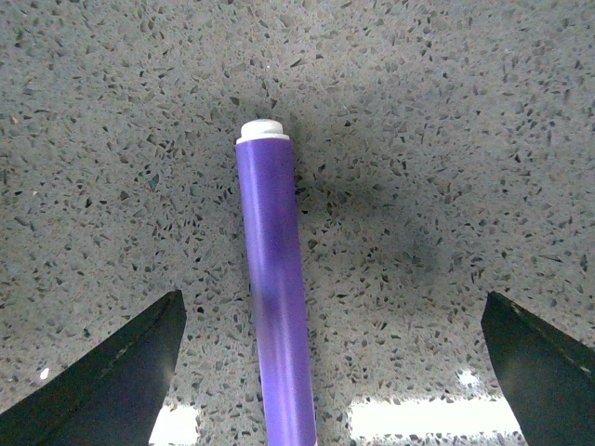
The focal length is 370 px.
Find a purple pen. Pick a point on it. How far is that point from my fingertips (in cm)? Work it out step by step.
Where the fingertips would meet: at (329, 306), depth ≈ 10.2 cm
Purple pen: at (263, 149), depth ≈ 10.1 cm
Ahead = object depth − fingertip depth = 10.1 − 10.2 = -0.1 cm
Right of the fingertips ≈ -1.8 cm
Down from the fingertips ≈ -4.3 cm
Distance = √(ahead² + right² + down²) = √((-0.1)² + (-1.8)² + (-4.3)²) = 4.7 cm
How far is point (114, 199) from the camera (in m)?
0.11
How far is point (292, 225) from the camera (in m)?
0.11
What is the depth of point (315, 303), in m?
0.12
